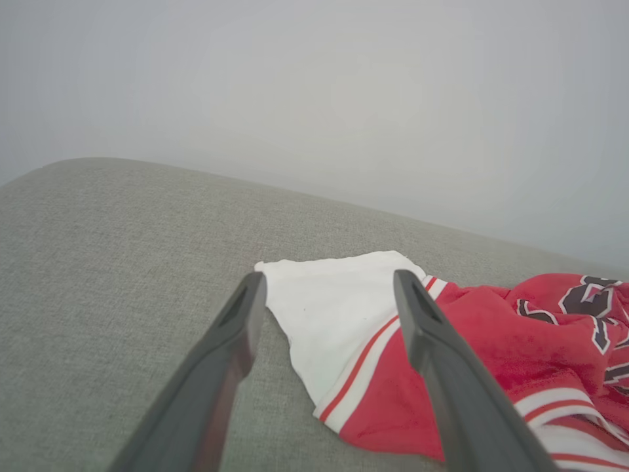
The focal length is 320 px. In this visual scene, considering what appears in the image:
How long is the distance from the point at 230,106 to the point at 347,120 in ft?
0.582

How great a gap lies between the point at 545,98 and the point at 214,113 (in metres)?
0.488

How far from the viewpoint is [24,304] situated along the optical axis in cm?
21.8

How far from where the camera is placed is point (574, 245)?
1.911 feet

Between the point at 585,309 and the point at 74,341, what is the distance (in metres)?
0.338

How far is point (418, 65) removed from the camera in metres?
0.425

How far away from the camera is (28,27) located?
447 millimetres

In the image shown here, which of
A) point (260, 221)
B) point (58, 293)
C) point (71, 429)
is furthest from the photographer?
point (260, 221)

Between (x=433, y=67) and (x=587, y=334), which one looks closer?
(x=587, y=334)

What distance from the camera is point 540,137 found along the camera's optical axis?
466 mm

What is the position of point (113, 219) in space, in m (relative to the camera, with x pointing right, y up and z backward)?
(-0.181, 0.015, -0.298)

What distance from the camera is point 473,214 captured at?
55.6cm

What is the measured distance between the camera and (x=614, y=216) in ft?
1.767

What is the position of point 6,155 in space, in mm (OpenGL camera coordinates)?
(-552, 144, -582)

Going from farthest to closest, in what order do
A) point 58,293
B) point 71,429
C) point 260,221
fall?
point 260,221
point 58,293
point 71,429

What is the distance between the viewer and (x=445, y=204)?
21.61 inches

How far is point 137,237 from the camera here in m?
0.282

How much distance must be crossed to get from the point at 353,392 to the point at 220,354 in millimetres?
135

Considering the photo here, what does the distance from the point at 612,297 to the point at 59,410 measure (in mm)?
349

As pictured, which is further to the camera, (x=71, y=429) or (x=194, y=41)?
(x=194, y=41)

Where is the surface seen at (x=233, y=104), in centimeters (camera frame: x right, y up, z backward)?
(-12.1, 19.7, -48.4)

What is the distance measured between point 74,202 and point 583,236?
2.559ft

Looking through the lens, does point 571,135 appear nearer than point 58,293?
No
